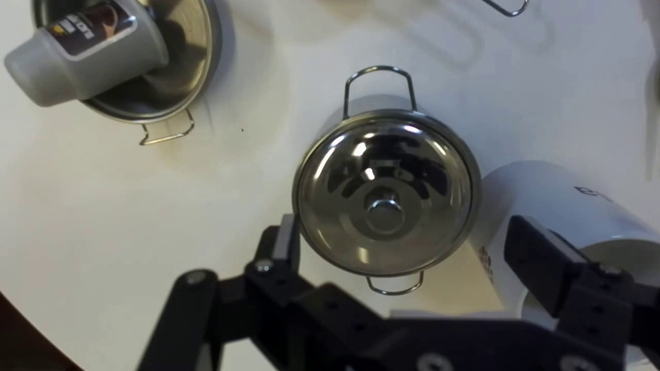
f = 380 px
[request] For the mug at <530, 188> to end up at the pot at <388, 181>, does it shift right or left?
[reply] Left.
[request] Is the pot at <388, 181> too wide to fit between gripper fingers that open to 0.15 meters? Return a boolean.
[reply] False
